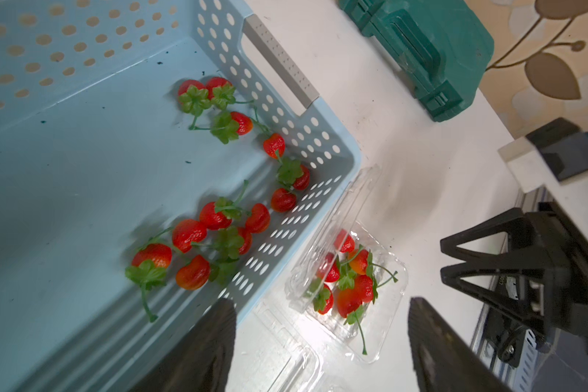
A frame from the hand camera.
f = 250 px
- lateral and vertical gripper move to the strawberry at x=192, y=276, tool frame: left by 10.3 cm, then down by 7.0 cm
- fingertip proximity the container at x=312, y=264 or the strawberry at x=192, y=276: the strawberry
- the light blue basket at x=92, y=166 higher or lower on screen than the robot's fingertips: higher
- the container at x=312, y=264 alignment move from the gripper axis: left by 1.0 cm, then down by 11.1 cm
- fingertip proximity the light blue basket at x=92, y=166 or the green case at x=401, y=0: the light blue basket
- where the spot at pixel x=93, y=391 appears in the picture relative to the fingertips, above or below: below
